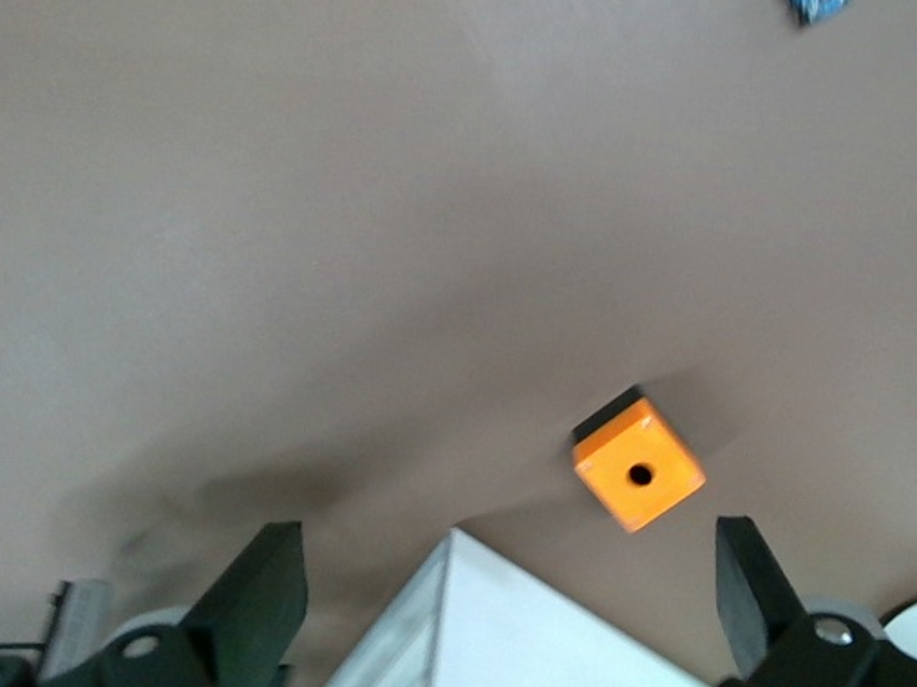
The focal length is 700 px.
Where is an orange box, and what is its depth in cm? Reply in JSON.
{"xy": [633, 463], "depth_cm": 54.7}
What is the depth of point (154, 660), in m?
0.102
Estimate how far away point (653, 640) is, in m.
0.667
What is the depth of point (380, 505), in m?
0.619
